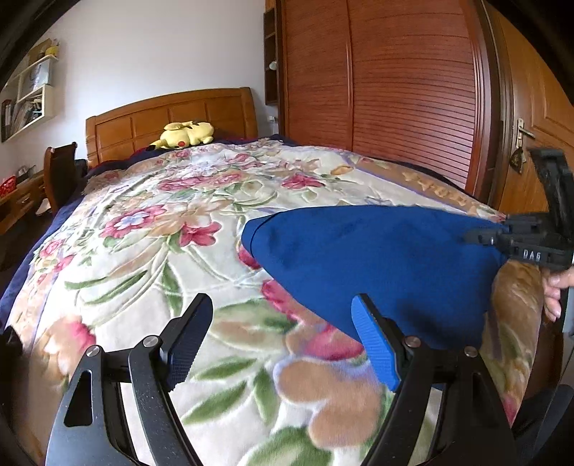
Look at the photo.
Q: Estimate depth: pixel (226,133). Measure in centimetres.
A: 156.2
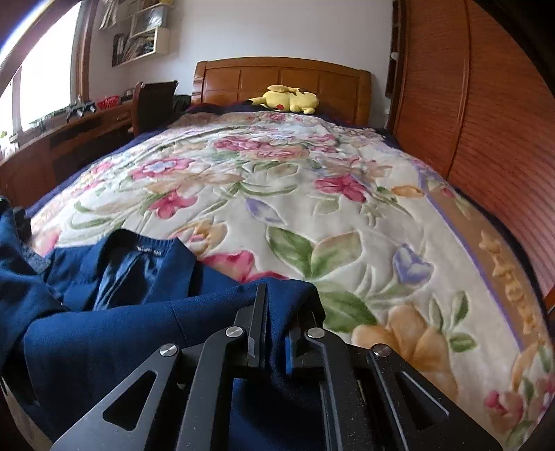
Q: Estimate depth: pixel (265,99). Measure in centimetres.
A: 122.1
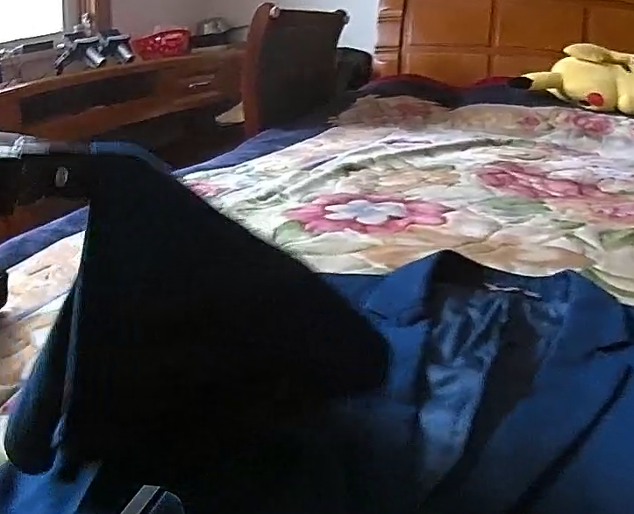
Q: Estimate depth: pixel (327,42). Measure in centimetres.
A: 149.6
